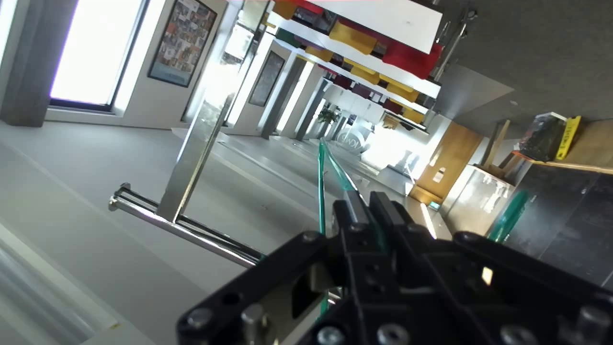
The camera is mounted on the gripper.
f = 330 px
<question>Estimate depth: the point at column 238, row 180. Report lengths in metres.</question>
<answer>4.658 m.</answer>
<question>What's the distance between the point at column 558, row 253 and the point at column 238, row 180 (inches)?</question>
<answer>152.3 in.</answer>
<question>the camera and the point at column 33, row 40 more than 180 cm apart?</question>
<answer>Yes.</answer>
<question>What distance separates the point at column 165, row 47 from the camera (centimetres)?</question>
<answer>456.2 cm.</answer>
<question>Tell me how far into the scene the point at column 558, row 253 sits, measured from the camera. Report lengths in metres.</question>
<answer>3.459 m.</answer>
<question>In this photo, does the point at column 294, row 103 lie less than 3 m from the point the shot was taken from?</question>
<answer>No.</answer>
